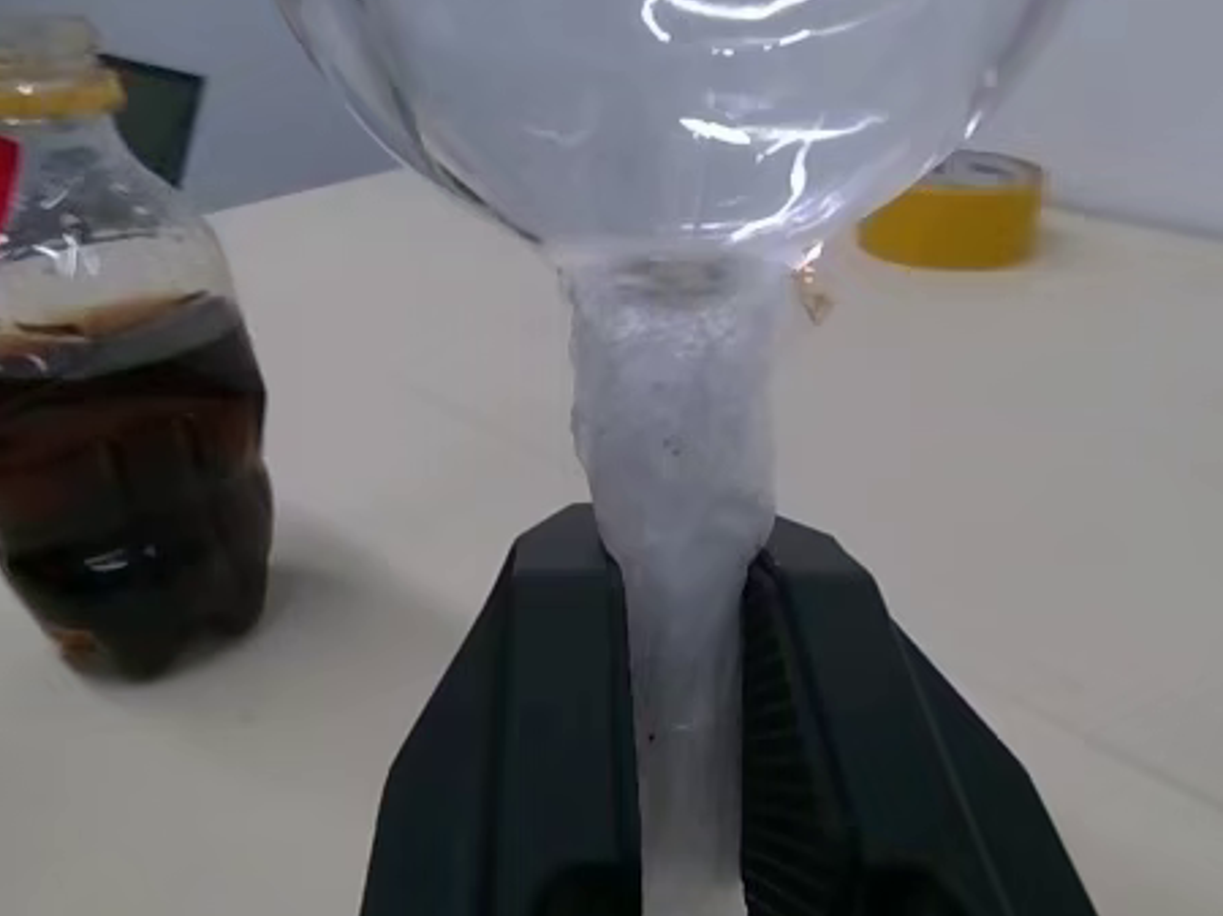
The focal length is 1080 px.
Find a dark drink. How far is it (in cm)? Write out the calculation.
Position in the image: (107, 496)
Edge pixels: (2, 25), (178, 662)
Size in the image = √((178 - 2)² + (662 - 25)²) = 661 px
True size ≈ 16.6 cm
Distance = focal length · true size / size in the image = 1080 · 16.6 / 661 = 27.1 cm
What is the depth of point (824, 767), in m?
0.064
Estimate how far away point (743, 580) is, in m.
0.082
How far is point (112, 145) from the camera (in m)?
0.248
